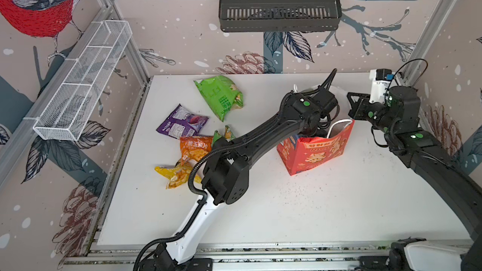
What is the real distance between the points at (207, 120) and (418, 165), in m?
0.726
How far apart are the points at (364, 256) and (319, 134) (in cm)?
35.8
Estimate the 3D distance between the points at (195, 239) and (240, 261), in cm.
20.9
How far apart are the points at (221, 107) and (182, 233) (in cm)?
50.5
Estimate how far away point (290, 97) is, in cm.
69.9
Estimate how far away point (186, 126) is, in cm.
100.9
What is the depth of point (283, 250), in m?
0.804
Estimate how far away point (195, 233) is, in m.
0.613
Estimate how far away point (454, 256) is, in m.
0.497
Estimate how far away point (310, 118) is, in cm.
65.7
